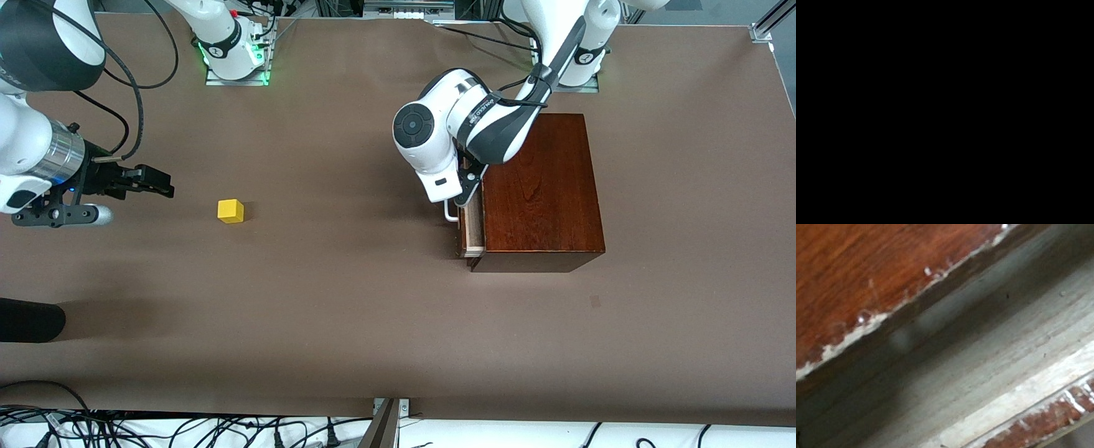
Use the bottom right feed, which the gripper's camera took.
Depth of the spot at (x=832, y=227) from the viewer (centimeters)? Around 11.7 centimeters.
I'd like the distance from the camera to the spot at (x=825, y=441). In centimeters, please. Around 21.3 centimeters.
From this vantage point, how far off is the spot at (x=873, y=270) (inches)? Around 4.4 inches.
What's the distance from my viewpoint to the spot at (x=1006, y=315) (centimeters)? Around 19.4 centimeters.
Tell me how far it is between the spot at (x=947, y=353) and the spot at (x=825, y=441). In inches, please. Around 3.2 inches.
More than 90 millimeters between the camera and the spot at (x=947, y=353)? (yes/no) Yes.
